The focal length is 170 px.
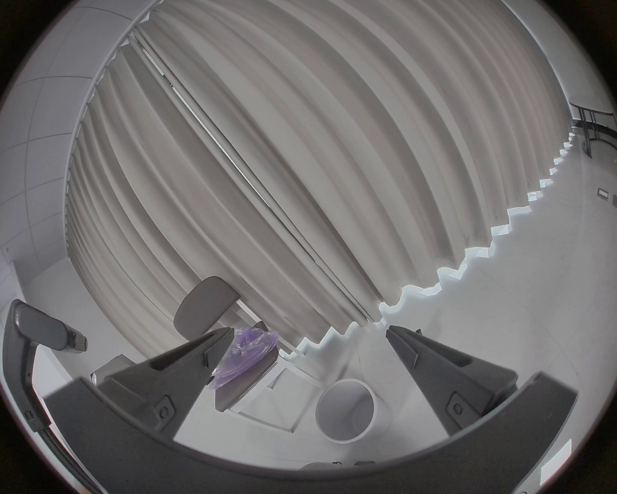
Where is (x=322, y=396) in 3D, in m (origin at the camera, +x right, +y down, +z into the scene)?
(0.054, 0.550, 0.489)

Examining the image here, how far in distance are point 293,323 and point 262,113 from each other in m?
1.07

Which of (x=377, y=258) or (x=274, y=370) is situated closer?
(x=274, y=370)

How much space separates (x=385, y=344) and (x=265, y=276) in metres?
0.73

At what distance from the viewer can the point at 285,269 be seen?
803 mm

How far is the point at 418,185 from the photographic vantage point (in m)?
0.60

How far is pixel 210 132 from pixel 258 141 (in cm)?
20.4

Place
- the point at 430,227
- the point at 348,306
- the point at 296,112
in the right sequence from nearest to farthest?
the point at 296,112, the point at 430,227, the point at 348,306

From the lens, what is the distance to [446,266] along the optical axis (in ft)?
2.46

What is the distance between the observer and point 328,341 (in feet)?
3.31

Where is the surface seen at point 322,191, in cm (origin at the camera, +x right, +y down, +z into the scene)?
(5.7, -22.7, 65.0)

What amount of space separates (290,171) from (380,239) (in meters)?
0.51

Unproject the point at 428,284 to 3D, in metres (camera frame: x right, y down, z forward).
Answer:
(0.647, 0.200, 0.764)

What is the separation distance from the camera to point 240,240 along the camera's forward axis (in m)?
0.82

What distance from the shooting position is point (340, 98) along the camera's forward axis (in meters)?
0.48

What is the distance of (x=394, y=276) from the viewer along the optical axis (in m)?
0.83

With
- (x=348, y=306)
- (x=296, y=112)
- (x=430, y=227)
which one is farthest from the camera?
(x=348, y=306)

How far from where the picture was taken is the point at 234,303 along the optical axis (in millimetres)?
925

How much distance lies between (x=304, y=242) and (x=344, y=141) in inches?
17.41

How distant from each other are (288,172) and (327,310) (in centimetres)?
73.6

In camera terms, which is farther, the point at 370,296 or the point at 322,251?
the point at 370,296

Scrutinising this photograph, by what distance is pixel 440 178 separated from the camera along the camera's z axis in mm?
566
